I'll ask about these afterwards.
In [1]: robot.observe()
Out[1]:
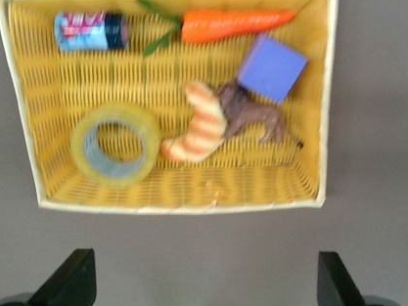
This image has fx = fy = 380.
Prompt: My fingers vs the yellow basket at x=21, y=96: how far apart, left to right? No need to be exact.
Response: It comes to 248 millimeters to the left.

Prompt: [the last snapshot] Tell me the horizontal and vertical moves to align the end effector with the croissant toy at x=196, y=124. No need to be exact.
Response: 38 millimeters to the left and 17 millimeters up, roughly.

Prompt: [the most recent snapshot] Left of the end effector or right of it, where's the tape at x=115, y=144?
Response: I'd say left.

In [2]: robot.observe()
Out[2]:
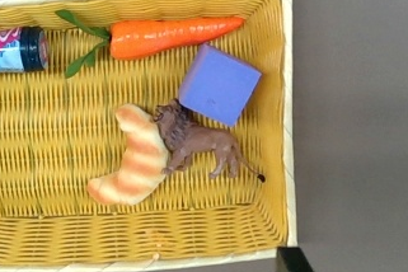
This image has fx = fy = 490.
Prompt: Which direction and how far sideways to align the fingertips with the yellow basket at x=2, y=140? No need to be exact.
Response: Roughly 176 millimeters to the left for the yellow basket at x=2, y=140.

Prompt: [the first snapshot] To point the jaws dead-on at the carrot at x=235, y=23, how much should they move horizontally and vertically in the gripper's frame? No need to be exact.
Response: Move 14 millimeters to the right and 147 millimeters up to align with the carrot at x=235, y=23.

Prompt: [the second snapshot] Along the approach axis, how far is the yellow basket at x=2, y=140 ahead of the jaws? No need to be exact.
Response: 396 millimeters in the pointing direction.

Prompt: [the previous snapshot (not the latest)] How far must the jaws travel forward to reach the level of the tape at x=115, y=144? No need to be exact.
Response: Close to 386 millimeters.

